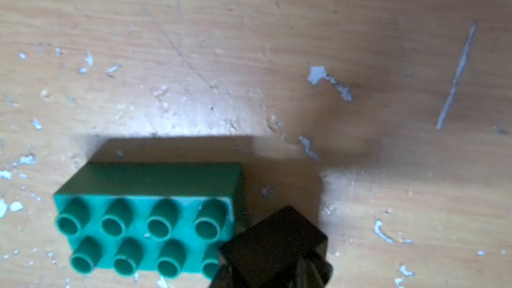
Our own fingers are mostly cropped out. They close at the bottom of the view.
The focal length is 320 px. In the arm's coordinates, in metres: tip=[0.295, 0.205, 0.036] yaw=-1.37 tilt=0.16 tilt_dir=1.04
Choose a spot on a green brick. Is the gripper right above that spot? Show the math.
Green brick: at (145, 216)
Going straight down, the gripper lands at: (258, 280)
Offset right in the image: about -0.037 m
Offset up in the image: about 0.013 m
Image right, in the arm's axes = (cos(yaw), sin(yaw)) = (cos(-1.37), sin(-1.37)) = (0.199, -0.980)
Image up, in the arm's axes = (-sin(yaw), cos(yaw)) = (0.980, 0.199)
Move = offset right * image right + offset up * image up = -0.037 * (0.199, -0.980) + 0.013 * (0.980, 0.199) = (0.005, 0.039) m
New position = tip + move = (0.295, 0.205) + (0.005, 0.039) = (0.300, 0.244) m
Distance to move = sqrt(0.005^2 + 0.039^2) = 0.039 m
Lined up (within 0.02 m)? 0.039 >= 0.02, so no
